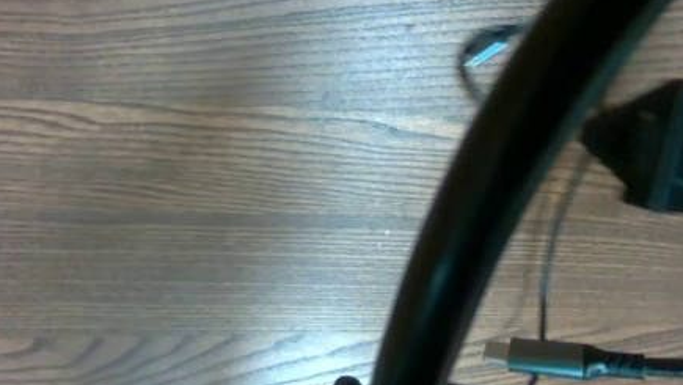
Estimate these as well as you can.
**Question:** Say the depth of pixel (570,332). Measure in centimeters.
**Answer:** It's about 40.2 centimeters away.

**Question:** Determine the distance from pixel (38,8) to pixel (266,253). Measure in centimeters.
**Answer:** Just about 20.6 centimeters.

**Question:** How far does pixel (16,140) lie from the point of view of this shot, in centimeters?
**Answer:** Maybe 33.8 centimeters.

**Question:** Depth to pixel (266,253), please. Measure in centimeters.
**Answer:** 36.6 centimeters, roughly.

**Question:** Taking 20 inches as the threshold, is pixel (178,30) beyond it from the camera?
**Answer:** no

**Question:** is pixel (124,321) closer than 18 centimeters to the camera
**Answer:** no

